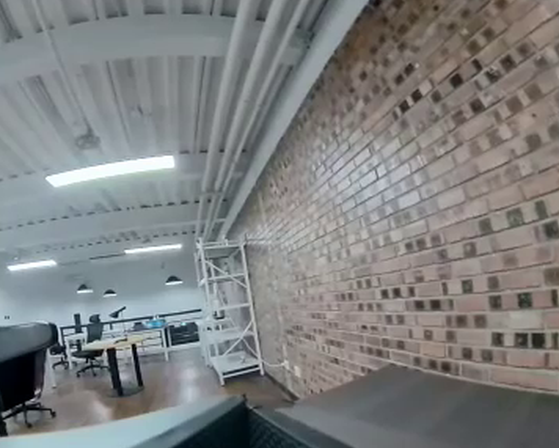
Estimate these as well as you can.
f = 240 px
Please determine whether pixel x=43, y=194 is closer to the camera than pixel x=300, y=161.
nope

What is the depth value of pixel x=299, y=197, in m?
Along the camera's viewing axis, pixel x=299, y=197 is 1.85 m out.

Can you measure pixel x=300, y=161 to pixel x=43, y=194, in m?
Pixel x=300, y=161 and pixel x=43, y=194 sit about 3.69 m from each other.

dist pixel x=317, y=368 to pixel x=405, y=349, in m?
Measured point to point, pixel x=317, y=368 and pixel x=405, y=349 are 0.94 m apart.

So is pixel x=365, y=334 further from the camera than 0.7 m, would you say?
yep

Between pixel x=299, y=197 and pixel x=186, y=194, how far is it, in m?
Going straight from pixel x=186, y=194 to pixel x=299, y=197 covers 2.81 m.

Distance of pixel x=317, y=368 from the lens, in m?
Pixel x=317, y=368 sits 1.63 m from the camera.

